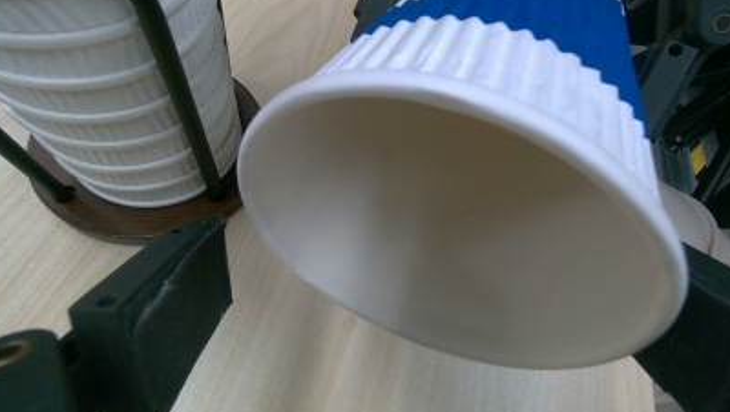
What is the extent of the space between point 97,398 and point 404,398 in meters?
0.132

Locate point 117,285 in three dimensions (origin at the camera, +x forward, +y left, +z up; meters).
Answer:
(0.065, 0.041, -0.013)

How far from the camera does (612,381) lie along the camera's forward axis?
187mm

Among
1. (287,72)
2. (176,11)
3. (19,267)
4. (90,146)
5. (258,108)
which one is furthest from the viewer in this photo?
(287,72)

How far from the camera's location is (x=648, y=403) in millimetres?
184

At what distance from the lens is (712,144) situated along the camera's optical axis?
1114 millimetres

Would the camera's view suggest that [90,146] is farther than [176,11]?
Yes

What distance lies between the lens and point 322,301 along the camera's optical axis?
18.2cm

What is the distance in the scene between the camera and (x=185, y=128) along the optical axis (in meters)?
0.138

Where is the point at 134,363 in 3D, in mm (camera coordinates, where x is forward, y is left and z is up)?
(62, 36, -25)

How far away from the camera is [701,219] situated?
0.319 meters

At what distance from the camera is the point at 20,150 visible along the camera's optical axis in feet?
0.475

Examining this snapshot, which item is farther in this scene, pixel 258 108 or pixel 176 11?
pixel 258 108

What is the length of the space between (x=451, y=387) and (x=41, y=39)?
0.186 m

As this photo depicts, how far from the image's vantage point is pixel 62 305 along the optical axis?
0.535 feet

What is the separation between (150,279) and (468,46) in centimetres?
6.3

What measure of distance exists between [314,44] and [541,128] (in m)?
0.241

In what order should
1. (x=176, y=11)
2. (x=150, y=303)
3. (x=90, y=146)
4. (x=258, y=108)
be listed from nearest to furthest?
(x=150, y=303), (x=176, y=11), (x=90, y=146), (x=258, y=108)

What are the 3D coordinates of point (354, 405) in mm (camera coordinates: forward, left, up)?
(164, 4, -83)

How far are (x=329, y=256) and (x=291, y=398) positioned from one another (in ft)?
0.299

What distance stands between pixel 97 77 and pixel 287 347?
0.400 feet

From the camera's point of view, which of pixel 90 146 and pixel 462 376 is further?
pixel 462 376

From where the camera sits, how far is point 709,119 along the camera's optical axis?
1042 mm
